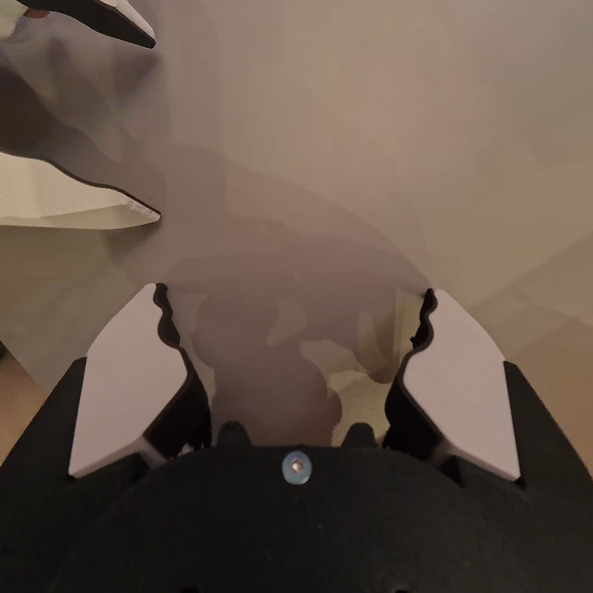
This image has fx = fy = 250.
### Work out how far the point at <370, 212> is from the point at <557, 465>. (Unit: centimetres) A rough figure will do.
Best guess: 11 cm.

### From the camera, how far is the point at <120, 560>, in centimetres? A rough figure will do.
It's 4 cm away.

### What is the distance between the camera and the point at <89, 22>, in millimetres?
Somewhere near 102 mm.

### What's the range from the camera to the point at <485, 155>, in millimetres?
Roughly 129 mm.

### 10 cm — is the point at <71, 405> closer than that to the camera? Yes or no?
Yes.

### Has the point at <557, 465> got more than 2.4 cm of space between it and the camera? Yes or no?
Yes.

